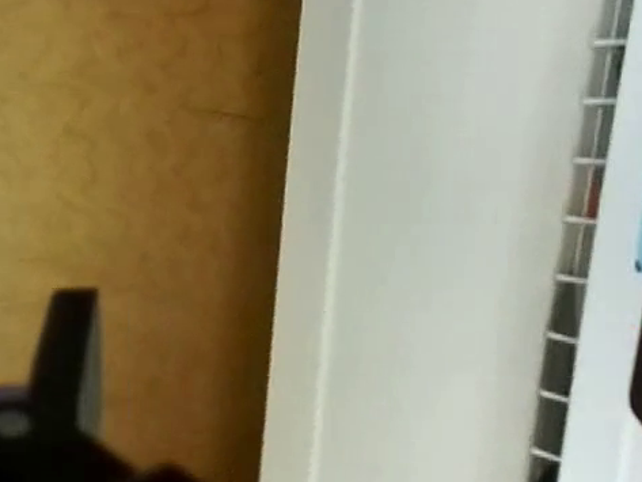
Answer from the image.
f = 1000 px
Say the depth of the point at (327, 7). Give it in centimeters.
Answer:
49.7 cm
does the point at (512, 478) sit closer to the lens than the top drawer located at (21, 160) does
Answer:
Nope
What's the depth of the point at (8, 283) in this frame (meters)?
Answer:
0.556 m
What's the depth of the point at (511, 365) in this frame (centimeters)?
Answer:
62.2 cm
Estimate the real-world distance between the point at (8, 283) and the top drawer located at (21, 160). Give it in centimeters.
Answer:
7.1 cm
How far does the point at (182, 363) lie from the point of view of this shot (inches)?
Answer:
25.8 in
